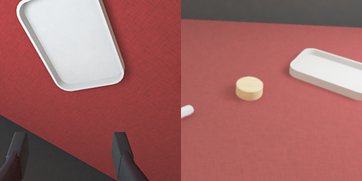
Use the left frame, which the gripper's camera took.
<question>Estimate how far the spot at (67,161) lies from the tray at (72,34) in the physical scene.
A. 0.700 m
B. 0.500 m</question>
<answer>B</answer>
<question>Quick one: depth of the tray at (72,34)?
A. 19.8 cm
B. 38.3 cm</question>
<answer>B</answer>
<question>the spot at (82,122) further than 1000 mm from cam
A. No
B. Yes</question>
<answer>A</answer>
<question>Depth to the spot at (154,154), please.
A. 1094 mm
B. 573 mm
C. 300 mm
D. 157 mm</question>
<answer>B</answer>
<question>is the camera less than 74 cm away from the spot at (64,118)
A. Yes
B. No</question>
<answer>A</answer>
